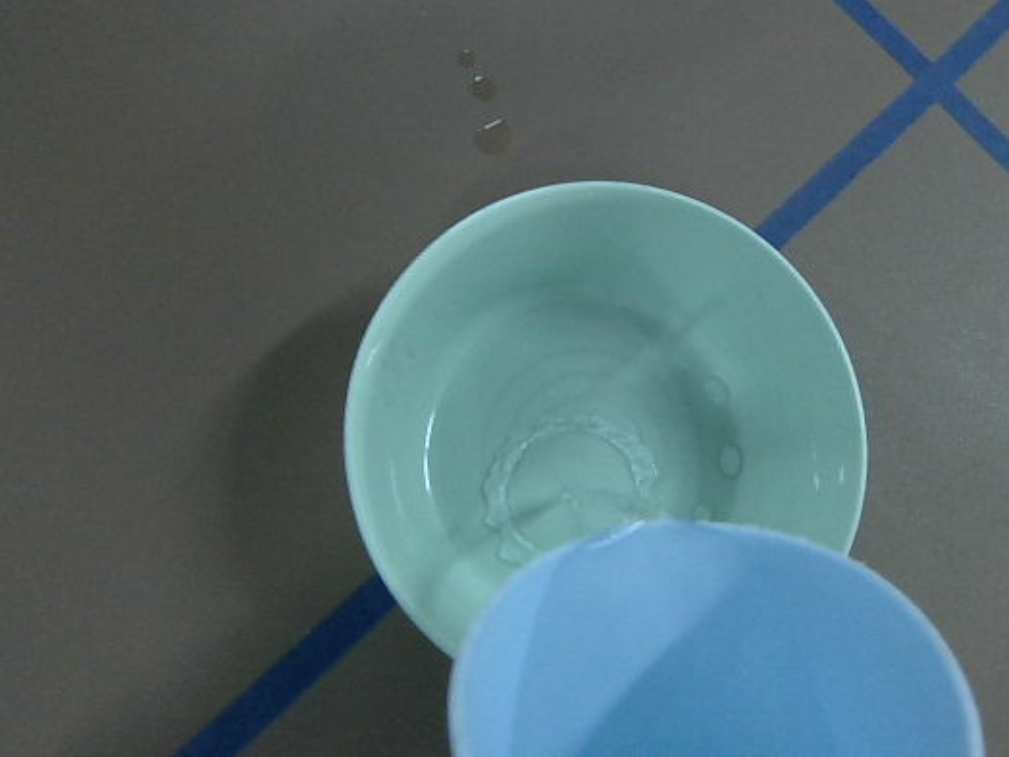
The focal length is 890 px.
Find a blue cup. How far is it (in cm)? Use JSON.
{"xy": [661, 659], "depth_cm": 15.6}
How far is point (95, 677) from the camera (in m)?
0.208
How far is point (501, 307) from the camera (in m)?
0.235
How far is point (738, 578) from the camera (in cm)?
15.4
